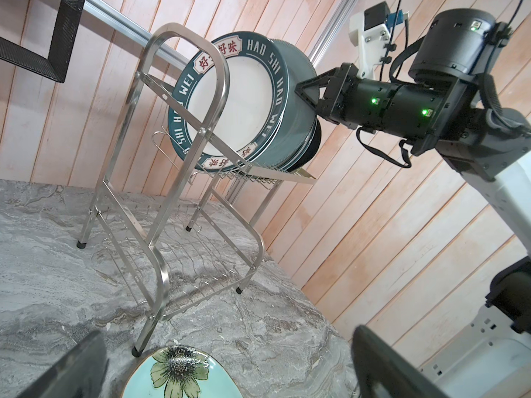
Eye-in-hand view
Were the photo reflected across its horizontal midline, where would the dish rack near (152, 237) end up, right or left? left
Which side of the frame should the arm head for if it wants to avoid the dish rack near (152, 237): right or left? right
